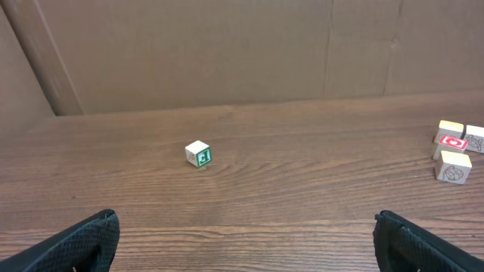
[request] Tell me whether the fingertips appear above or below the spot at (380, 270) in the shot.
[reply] Above.
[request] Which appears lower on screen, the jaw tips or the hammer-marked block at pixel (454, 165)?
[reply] The jaw tips.
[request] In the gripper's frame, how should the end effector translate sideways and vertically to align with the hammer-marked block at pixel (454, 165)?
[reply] Right by 275 mm / down by 100 mm.
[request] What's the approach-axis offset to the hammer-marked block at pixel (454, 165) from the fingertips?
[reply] Approximately 197 mm.
